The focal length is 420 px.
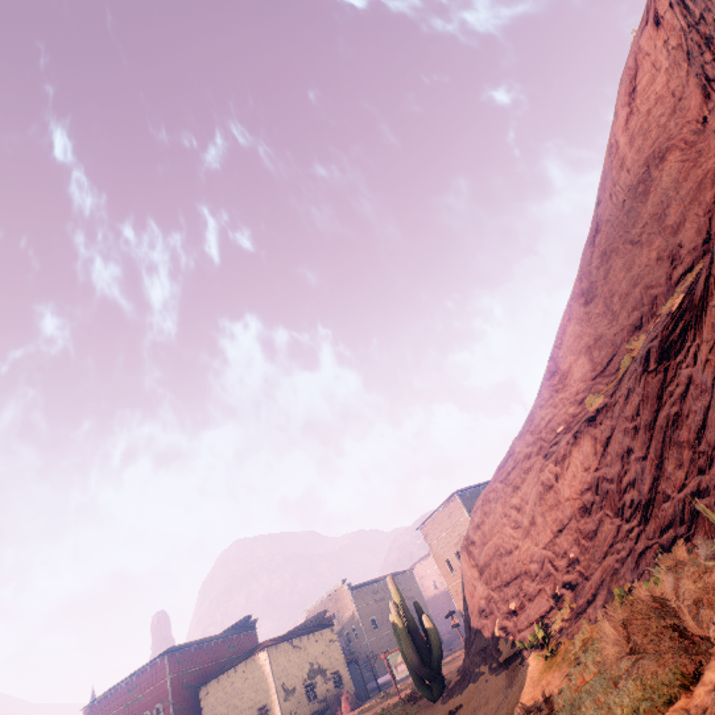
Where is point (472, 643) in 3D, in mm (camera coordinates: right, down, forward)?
(3688, 9076, 13610)

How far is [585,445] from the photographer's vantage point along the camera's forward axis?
1169 cm

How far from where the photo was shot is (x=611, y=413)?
10.7 m

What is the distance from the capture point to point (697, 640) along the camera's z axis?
2707 mm

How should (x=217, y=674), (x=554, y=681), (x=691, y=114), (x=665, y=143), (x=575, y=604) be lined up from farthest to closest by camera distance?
(x=217, y=674) → (x=665, y=143) → (x=691, y=114) → (x=575, y=604) → (x=554, y=681)

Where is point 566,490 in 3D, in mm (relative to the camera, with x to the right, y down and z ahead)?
(5956, 3755, 12096)

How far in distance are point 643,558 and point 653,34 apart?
42.4 feet

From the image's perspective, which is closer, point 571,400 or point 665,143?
point 665,143

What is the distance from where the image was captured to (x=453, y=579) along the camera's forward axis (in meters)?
41.3

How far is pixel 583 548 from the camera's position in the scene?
10420 millimetres

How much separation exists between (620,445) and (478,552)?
8821 millimetres

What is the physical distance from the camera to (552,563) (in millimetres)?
11678

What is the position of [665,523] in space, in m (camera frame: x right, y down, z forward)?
(5.01, 2.68, 6.92)

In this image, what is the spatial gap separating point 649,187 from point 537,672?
12431 mm

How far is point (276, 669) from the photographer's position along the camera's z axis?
38.3 m

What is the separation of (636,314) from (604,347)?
1.72 meters

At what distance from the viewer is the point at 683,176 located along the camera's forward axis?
10492 millimetres

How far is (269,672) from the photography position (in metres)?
37.8

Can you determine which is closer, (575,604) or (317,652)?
(575,604)

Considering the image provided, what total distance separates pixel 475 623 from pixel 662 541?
980cm

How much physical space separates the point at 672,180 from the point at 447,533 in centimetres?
3758

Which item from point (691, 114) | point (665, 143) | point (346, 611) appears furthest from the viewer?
point (346, 611)

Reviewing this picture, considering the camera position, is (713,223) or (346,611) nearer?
(713,223)
